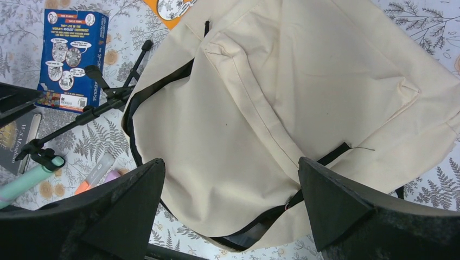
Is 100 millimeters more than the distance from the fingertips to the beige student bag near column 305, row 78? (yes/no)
No
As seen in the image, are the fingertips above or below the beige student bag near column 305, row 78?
Below
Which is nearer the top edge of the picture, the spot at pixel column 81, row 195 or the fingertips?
The fingertips
